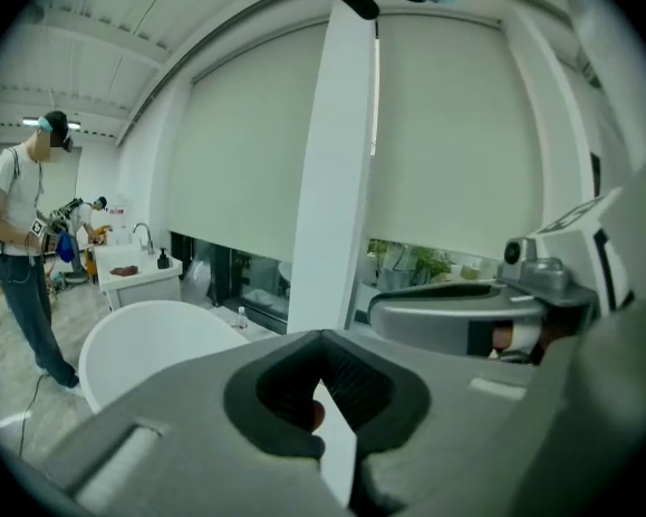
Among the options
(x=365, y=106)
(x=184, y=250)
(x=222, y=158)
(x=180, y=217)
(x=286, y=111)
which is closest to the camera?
(x=365, y=106)

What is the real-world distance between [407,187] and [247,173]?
0.796 metres

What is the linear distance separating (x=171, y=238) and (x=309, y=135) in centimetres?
170.2

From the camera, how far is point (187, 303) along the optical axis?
1156mm

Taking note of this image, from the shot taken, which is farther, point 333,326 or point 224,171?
point 224,171

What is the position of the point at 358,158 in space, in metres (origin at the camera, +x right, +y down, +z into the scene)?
(0.115, -0.321, 0.483)

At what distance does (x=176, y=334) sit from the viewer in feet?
2.242

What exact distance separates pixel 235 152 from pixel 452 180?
1095 mm

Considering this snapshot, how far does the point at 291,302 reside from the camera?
25.51 inches

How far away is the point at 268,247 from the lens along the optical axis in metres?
0.810

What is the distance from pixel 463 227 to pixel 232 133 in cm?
129.9

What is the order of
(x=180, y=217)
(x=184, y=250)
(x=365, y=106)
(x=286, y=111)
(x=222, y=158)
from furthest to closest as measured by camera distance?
(x=184, y=250)
(x=180, y=217)
(x=222, y=158)
(x=286, y=111)
(x=365, y=106)

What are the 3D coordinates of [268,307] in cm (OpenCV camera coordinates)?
(-42.0, 38.0, 124.1)

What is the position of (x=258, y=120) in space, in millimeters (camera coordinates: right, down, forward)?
(-365, -776, 745)

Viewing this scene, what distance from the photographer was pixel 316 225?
1.853 feet

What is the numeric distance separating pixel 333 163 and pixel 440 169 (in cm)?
39.4

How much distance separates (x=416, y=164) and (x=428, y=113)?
243mm

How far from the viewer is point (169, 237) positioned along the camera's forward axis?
1321 millimetres

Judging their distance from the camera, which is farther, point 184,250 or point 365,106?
point 184,250

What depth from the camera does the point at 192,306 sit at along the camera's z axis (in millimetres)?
779

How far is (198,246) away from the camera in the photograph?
147.3 cm

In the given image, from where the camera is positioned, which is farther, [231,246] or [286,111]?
[231,246]

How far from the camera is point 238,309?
1.182 m
